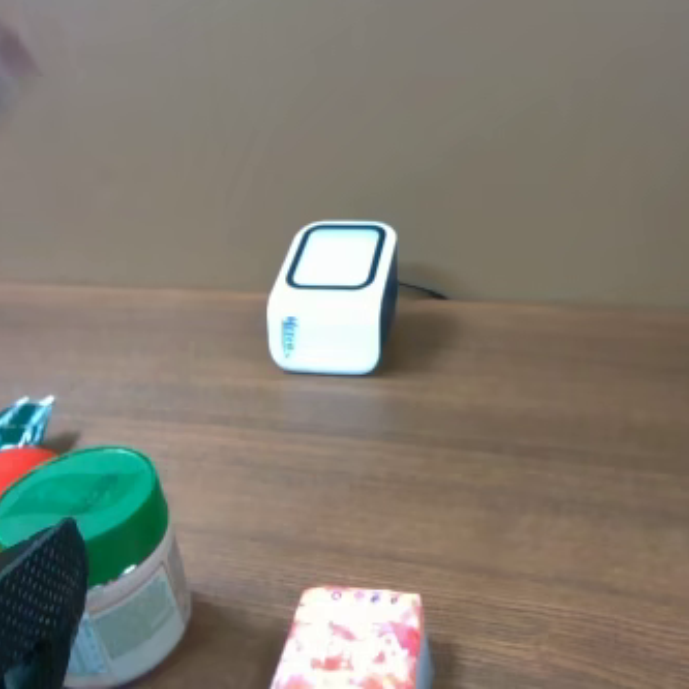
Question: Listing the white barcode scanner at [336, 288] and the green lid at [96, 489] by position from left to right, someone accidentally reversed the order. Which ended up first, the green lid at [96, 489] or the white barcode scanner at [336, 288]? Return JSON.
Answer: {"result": "the white barcode scanner"}

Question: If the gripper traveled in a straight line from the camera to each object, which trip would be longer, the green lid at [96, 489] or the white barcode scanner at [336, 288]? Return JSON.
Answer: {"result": "the white barcode scanner"}

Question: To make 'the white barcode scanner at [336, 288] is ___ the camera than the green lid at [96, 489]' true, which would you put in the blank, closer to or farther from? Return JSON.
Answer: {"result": "farther from"}

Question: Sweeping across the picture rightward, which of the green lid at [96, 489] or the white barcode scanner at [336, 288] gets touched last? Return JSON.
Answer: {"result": "the white barcode scanner"}

